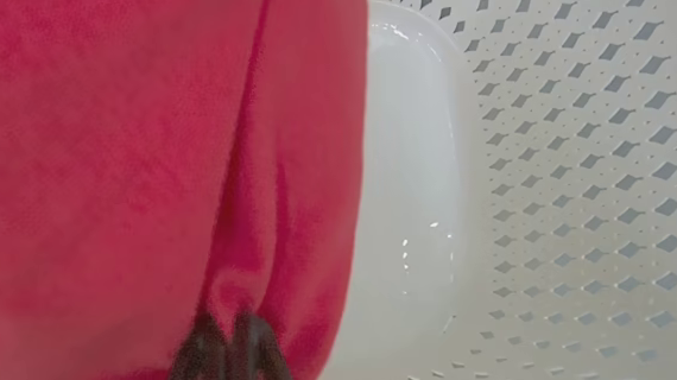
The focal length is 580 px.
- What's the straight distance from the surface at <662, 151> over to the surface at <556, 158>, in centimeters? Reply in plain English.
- The direct distance between the surface at <662, 151> and the surface at <556, 158> works out to 3.9 cm.
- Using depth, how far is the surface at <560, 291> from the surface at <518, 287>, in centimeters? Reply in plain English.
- The distance of the surface at <560, 291> from the surface at <518, 287> is about 1.9 cm.
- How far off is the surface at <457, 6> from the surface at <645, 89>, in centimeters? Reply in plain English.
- Measured point to point, the surface at <645, 89> and the surface at <457, 6> are 8.9 cm apart.
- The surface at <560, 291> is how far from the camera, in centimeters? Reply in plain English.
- The camera sees the surface at <560, 291> at a depth of 21.4 cm.
